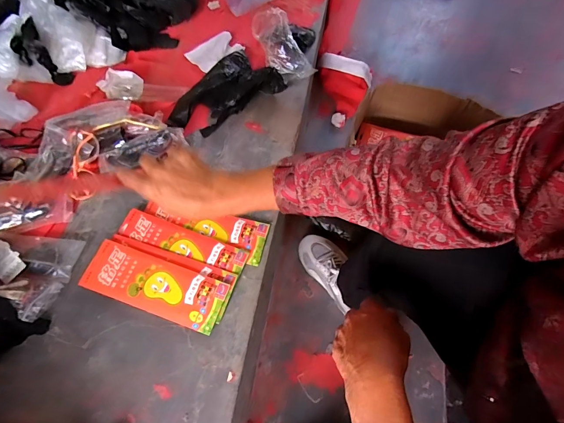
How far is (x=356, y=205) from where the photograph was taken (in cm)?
35.2

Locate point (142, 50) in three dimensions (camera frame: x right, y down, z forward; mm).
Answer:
(-379, -438, 894)

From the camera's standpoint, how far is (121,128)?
0.715 m

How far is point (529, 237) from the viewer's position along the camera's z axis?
223mm

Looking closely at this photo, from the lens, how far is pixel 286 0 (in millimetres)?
1042

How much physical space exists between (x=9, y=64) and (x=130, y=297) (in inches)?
25.83

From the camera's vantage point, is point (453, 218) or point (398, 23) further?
point (398, 23)

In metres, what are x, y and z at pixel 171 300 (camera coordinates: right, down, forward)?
(-0.188, 0.153, 0.550)

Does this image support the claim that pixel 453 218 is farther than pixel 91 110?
No

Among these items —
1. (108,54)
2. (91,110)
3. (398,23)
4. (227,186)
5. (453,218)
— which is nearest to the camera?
(453,218)

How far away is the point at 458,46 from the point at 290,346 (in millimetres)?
1355

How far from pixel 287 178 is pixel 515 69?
1300 millimetres

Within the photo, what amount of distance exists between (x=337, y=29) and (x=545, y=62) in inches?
33.79

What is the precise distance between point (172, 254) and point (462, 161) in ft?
1.635

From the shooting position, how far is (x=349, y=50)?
1203 mm

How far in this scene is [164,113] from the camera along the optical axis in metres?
0.751

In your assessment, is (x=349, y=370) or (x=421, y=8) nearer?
(x=349, y=370)

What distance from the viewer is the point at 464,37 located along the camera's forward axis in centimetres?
134.2

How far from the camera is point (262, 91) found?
836mm

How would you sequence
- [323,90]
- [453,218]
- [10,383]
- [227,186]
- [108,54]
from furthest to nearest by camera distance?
[323,90] > [108,54] > [10,383] > [227,186] > [453,218]

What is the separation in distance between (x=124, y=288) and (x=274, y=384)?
353 millimetres

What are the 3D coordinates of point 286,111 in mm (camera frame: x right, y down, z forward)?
(11, -248, 799)

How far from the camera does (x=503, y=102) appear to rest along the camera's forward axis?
1.278 m
